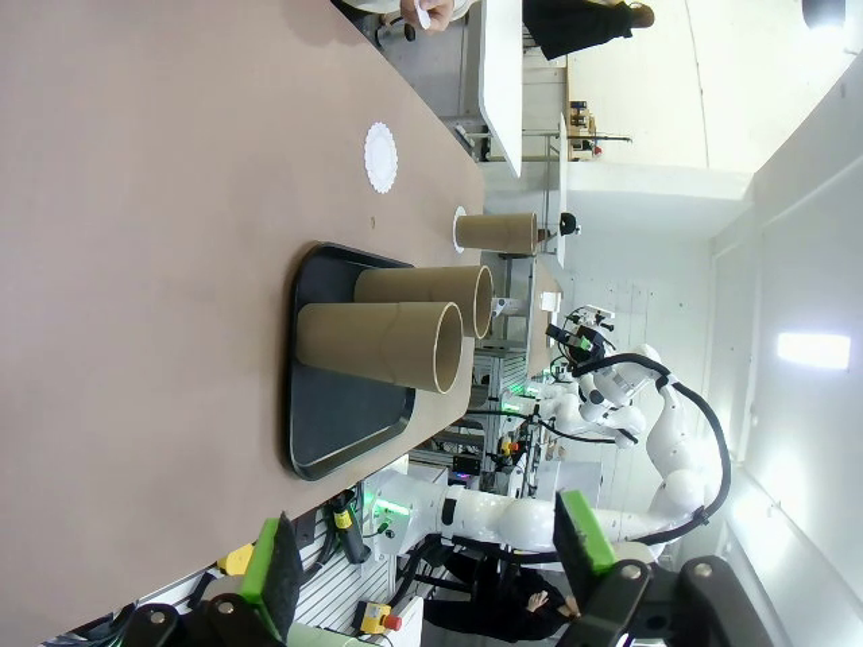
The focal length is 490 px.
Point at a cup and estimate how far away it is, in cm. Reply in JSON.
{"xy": [406, 344], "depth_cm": 42.7}
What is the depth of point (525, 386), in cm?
291.8
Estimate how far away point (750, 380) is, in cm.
336.8
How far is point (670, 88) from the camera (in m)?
3.452
